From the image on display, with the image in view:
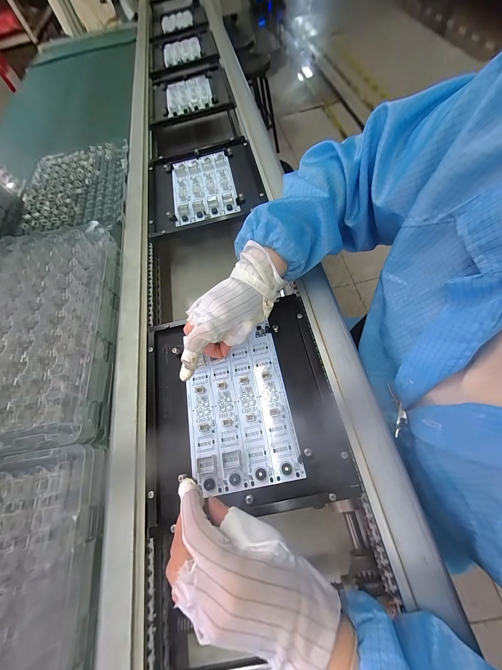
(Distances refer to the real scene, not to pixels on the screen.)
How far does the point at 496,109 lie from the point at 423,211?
0.070 m

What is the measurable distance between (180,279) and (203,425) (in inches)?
14.94

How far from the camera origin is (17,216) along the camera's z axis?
1.657 ft

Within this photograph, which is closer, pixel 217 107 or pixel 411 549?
pixel 411 549

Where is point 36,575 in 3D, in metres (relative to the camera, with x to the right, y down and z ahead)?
(-0.195, 0.218, 0.224)

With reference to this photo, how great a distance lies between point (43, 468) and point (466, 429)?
0.404 metres

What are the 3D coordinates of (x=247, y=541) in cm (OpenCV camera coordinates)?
(-0.3, 16.3, 19.4)

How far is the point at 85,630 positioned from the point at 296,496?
235mm

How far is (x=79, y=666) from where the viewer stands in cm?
22.6

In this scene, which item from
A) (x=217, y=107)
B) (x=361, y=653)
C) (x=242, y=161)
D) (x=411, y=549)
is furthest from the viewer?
(x=217, y=107)

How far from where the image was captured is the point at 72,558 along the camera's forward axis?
0.244 meters

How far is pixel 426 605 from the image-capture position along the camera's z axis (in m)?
0.207

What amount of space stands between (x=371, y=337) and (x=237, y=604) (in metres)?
0.313

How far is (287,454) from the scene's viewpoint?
28.8 centimetres

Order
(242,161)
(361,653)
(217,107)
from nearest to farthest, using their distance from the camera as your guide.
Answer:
(361,653) < (242,161) < (217,107)

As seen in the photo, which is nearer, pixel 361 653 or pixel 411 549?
pixel 361 653

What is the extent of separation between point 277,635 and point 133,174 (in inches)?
28.99

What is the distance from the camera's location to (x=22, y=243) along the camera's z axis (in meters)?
0.396

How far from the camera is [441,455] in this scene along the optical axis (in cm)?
22.9

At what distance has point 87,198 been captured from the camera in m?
0.513

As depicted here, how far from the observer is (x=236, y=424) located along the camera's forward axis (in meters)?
0.310

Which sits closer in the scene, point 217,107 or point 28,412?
point 28,412

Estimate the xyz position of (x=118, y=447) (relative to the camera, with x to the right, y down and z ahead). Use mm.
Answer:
(-169, 142, 313)
